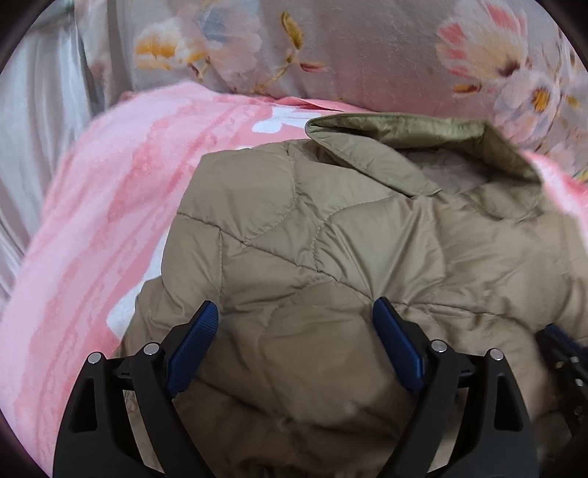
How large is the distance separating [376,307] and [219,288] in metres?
0.08

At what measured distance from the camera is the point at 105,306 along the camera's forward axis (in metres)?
0.14

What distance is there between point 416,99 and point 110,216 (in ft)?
1.59

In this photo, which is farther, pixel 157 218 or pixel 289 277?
pixel 157 218

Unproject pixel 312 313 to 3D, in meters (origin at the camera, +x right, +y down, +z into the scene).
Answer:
(0.009, 0.036, 0.104)

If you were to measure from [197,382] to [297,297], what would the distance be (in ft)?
0.22

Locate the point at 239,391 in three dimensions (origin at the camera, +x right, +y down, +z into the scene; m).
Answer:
(-0.025, 0.069, 0.082)

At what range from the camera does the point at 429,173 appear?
19.1 centimetres

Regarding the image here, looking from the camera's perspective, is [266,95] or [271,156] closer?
[271,156]

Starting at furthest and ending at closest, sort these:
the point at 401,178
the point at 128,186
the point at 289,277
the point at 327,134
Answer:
1. the point at 128,186
2. the point at 327,134
3. the point at 401,178
4. the point at 289,277

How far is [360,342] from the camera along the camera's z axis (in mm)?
90

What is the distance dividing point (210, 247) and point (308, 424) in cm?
10.9

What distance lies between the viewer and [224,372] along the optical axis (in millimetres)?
88

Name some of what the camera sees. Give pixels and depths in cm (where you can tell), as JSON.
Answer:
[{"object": "tan quilted jacket", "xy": [331, 228], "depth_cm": 12.8}, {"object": "grey floral pillow", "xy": [368, 48]}, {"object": "pink blanket", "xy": [121, 191], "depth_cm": 22.4}, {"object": "grey sheet", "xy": [33, 147]}]

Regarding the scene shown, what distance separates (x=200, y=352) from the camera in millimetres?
82

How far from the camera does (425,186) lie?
0.16m

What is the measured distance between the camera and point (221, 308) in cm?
11.1

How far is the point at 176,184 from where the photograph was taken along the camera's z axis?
23.9 centimetres
